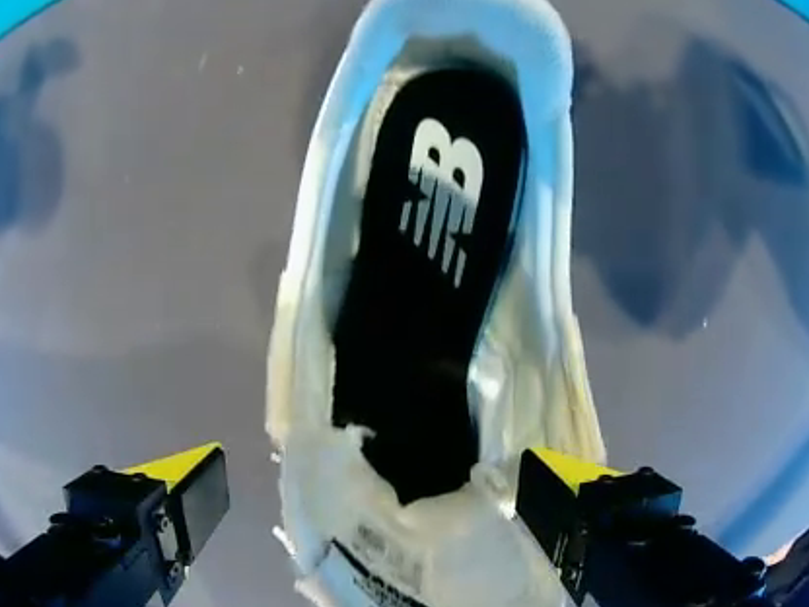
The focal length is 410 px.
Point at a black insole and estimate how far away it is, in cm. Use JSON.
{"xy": [452, 141], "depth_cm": 13.4}
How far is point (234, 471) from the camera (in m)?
0.241
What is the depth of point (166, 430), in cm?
23.4
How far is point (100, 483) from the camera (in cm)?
6.7
